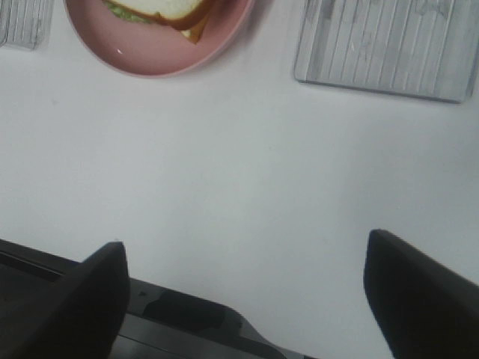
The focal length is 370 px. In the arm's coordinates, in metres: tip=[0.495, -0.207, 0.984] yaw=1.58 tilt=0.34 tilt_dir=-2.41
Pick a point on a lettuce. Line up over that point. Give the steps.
Lettuce: pixel (120, 13)
Spot straight below the gripper: (291, 172)
Gap right in the picture ≈ -0.170 m
Gap up in the picture ≈ 0.151 m
Picture right, in the arm's axes = (cos(yaw), sin(yaw)) = (cos(1.58), sin(1.58)) = (-0.009, 1.000)
Picture up, in the arm's axes = (-sin(yaw), cos(yaw)) = (-1.000, -0.009)
Move = gap right · picture right + gap up · picture up = -0.170 · (-0.009, 1.000) + 0.151 · (-1.000, -0.009) = (-0.149, -0.171) m
New position = tip + move = (0.495, -0.207) + (-0.149, -0.171) = (0.346, -0.378) m
Distance to move = √((-0.149)² + (-0.171)²) = 0.227 m
Lined up to begin with (within 0.02 m)? 0.227 ≥ 0.02, so no
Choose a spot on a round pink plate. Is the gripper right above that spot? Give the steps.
Round pink plate: pixel (153, 50)
Spot straight below the gripper: (291, 172)
Gap right in the picture ≈ -0.144 m
Gap up in the picture ≈ 0.118 m
Picture right, in the arm's axes = (cos(yaw), sin(yaw)) = (cos(1.58), sin(1.58)) = (-0.009, 1.000)
Picture up, in the arm's axes = (-sin(yaw), cos(yaw)) = (-1.000, -0.009)
Move = gap right · picture right + gap up · picture up = -0.144 · (-0.009, 1.000) + 0.118 · (-1.000, -0.009) = (-0.117, -0.145) m
New position = tip + move = (0.495, -0.207) + (-0.117, -0.145) = (0.378, -0.352) m
Distance to move = √((-0.117)² + (-0.145)²) = 0.186 m
Lined up (within 0.02 m)? 0.186 ≥ 0.02, so no
